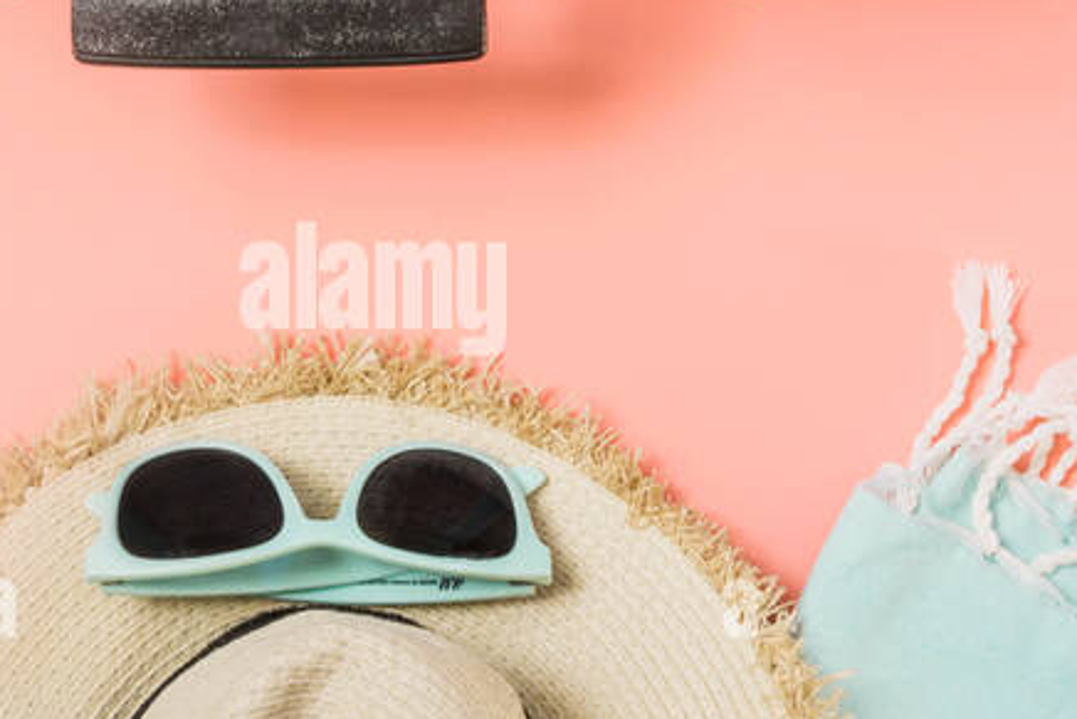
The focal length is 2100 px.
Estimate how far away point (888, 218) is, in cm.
72.9
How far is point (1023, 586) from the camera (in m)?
0.710
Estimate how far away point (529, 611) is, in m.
0.688
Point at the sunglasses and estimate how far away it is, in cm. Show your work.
Pixel: (319, 559)
Endpoints: (102, 527), (537, 534)
Apparent size = √((537 − 102)² + (534 − 527)²) = 435 px
Physical size ≈ 14.1 cm
Distance = focal length × physical size ÷ apparent size = 2100 × 14.1 ÷ 435 = 68.1 cm
